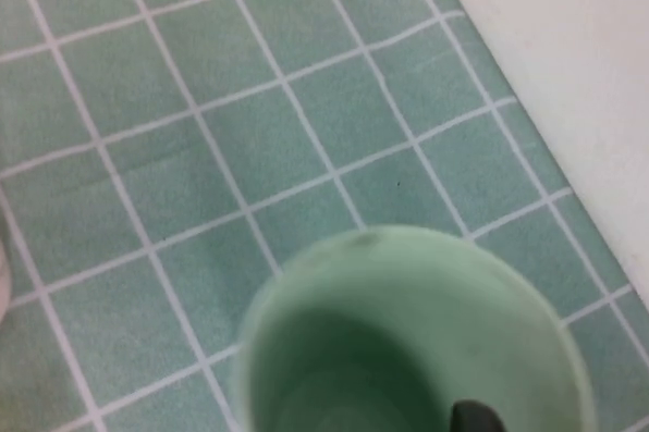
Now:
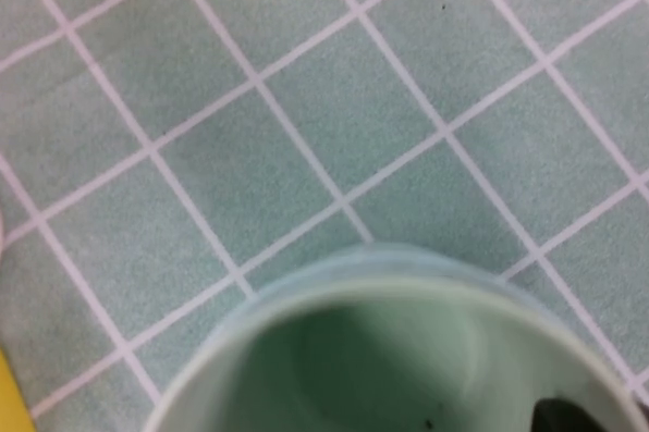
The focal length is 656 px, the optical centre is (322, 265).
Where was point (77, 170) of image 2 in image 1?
[85, 256]
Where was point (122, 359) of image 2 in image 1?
[91, 423]
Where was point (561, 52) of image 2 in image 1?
[480, 233]
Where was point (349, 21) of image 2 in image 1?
[325, 180]
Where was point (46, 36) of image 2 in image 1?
[80, 145]
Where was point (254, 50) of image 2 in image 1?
[248, 188]
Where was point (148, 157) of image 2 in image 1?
[146, 255]
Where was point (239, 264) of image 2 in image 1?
[207, 356]
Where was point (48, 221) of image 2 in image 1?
[50, 294]
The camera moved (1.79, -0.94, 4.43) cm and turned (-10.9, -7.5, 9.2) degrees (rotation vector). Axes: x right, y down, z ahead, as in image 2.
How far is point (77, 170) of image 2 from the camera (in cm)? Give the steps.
Same point in image 1: (85, 256)
Lens distortion: small
Corrected for the turn = (85, 256) rotated by (10.9, 7.5, -9.2) degrees = (167, 163)
Shift in x = 167 - 77 = 90 px
Pixels from centre = 167 - 322 = -155 px
Depth = (focal length · move right - pixels from centre · move ahead) / shift = (656 · 1.79 - (-155) · 4.43) / 90 = (1174.24 - (-686.65)) / 90 = 1860.89 / 90 = 20.7 cm
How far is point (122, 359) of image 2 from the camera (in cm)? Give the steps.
Same point in image 1: (91, 423)
Lens distortion: small
Corrected for the turn = (91, 423) rotated by (10.9, 7.5, -9.2) degrees = (206, 318)
Shift in x = 206 - 122 = 84 px
Pixels from centre = 206 - 322 = -116 px
Depth = (focal length · move right - pixels from centre · move ahead) / shift = (656 · 1.79 - (-116) · 4.43) / 84 = (1174.24 - (-513.88)) / 84 = 1688.12 / 84 = 20.1 cm
